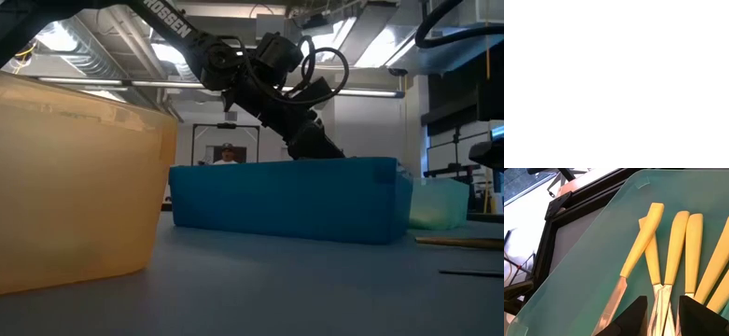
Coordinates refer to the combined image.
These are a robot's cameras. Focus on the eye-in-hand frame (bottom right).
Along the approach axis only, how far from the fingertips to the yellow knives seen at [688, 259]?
~4.8 in

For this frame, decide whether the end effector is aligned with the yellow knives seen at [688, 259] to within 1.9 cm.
No

